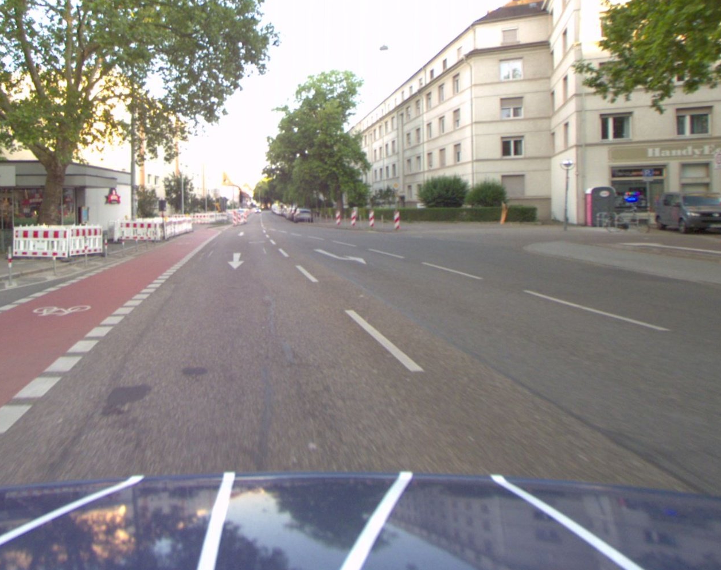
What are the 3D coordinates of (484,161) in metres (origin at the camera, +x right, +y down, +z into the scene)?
(9.14, -9.90, 43.99)

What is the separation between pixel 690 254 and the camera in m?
17.5

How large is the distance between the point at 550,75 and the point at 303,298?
39329mm

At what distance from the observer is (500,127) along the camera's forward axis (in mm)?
43427

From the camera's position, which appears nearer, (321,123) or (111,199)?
(111,199)

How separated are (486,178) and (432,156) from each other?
1180 centimetres

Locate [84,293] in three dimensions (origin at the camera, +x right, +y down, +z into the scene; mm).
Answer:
(-5810, 251, 10086)

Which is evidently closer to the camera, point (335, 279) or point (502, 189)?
point (335, 279)

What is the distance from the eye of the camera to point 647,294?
1159cm

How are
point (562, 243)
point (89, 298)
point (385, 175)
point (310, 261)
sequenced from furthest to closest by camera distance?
1. point (385, 175)
2. point (562, 243)
3. point (310, 261)
4. point (89, 298)

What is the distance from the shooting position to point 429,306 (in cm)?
917

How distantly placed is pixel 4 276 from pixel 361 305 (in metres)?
9.92

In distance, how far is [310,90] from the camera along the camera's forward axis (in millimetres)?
59399

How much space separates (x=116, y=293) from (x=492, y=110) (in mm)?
39117

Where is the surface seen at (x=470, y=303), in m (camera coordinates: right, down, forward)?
(1.68, 0.26, 9.63)

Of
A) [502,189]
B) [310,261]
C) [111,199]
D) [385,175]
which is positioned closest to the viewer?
[310,261]

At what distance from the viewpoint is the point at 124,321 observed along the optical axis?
750cm

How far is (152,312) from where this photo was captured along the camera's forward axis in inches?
325

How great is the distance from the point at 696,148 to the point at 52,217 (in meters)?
34.6

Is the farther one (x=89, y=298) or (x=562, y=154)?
(x=562, y=154)

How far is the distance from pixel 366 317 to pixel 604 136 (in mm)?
37707

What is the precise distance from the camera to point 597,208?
33.8m

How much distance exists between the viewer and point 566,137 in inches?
1499
